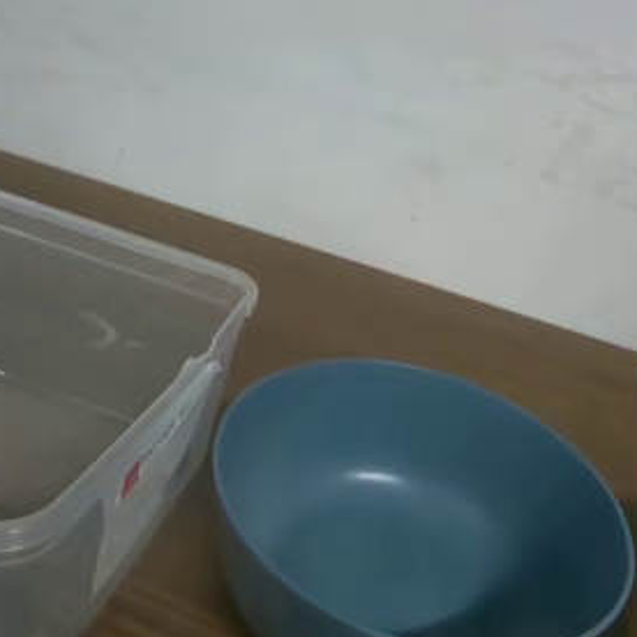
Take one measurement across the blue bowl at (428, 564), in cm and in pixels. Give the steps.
Real size ≈ 15.8 cm
Edges: (222, 540), (628, 540)
Size in the image = 628 − 222 = 406 px
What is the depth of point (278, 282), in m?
0.583
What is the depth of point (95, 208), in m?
0.626
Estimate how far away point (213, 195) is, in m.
0.660
